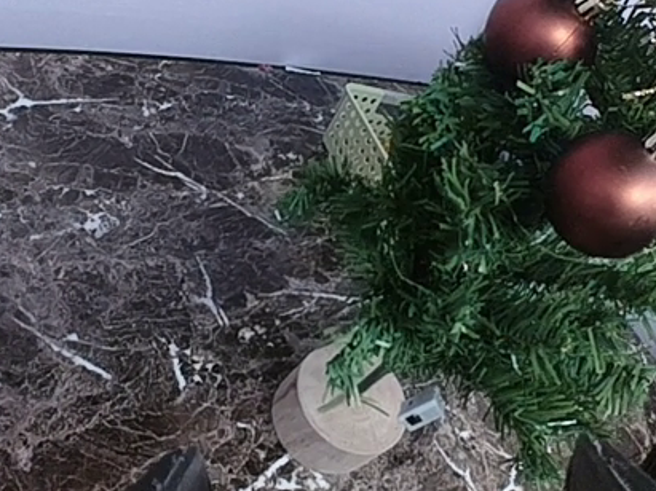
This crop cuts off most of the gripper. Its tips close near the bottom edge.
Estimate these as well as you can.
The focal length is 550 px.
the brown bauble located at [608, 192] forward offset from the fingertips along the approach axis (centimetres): 10
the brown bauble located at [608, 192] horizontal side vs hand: right
